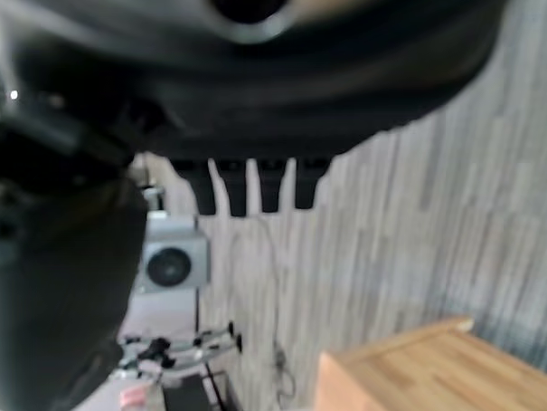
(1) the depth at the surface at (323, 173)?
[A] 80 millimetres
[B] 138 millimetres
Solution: [B] 138 millimetres
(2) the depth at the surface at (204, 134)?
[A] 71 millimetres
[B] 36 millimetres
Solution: [A] 71 millimetres
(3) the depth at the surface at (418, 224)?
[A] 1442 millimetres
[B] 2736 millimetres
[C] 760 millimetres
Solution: [C] 760 millimetres
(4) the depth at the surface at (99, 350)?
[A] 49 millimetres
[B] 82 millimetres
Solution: [B] 82 millimetres
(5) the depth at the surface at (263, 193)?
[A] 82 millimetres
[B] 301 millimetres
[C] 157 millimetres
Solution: [C] 157 millimetres
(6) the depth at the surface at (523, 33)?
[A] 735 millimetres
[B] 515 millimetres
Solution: [B] 515 millimetres
